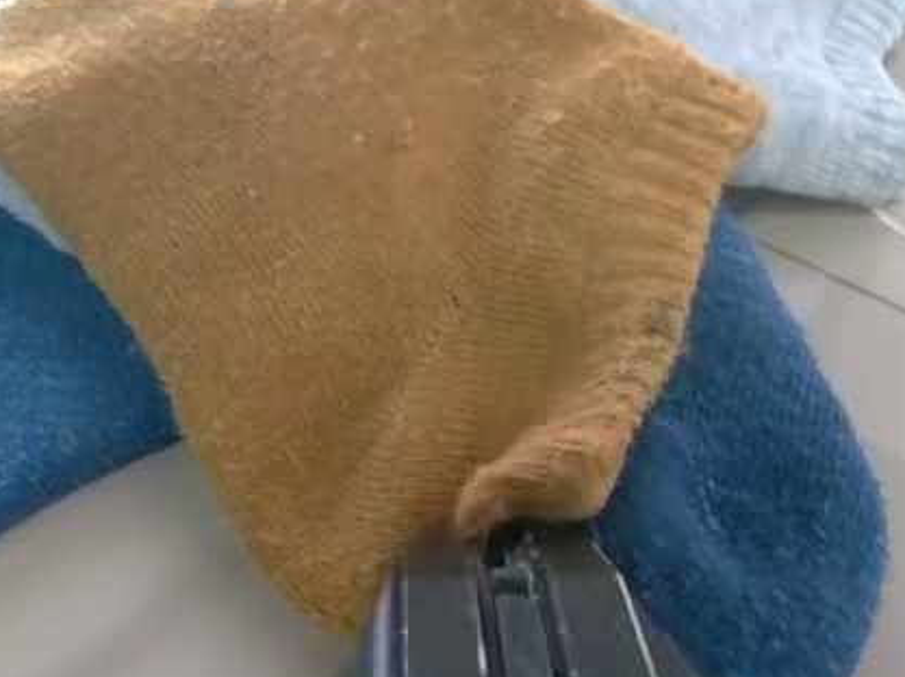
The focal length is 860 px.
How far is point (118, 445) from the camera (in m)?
0.129
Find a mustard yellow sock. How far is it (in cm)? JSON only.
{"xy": [387, 189], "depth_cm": 11.3}
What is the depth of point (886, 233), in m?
0.151
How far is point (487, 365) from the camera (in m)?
0.103
